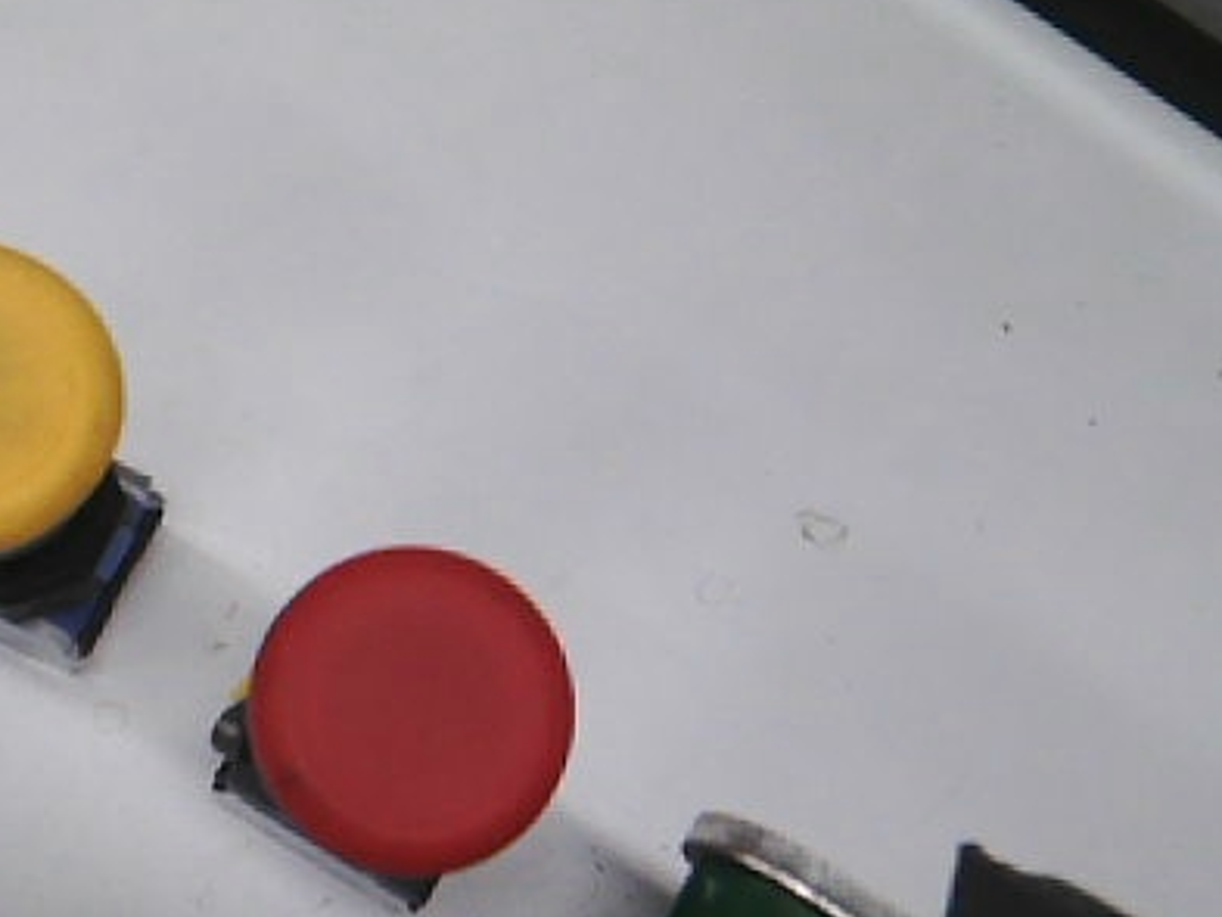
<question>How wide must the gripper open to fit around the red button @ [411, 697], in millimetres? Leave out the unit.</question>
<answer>38</answer>
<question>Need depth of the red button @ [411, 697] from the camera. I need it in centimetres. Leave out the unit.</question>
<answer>18</answer>
